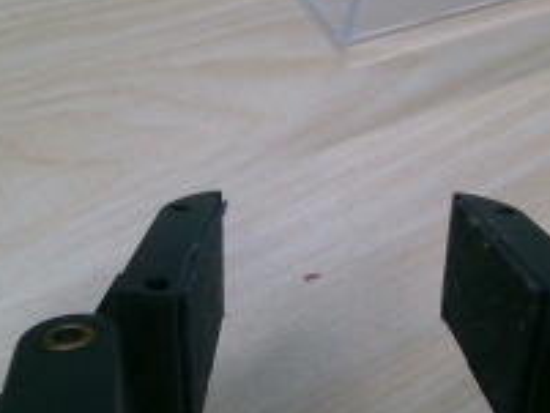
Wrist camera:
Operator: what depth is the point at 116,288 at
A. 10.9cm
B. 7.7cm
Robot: B. 7.7cm
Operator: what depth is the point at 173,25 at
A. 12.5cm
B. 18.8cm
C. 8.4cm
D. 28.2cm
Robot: B. 18.8cm
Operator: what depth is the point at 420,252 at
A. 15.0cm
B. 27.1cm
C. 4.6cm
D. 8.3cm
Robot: A. 15.0cm
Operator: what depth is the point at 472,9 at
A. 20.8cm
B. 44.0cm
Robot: A. 20.8cm
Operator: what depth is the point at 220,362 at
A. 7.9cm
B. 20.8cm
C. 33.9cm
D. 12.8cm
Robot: D. 12.8cm
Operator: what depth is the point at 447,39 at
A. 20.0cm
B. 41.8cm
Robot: A. 20.0cm
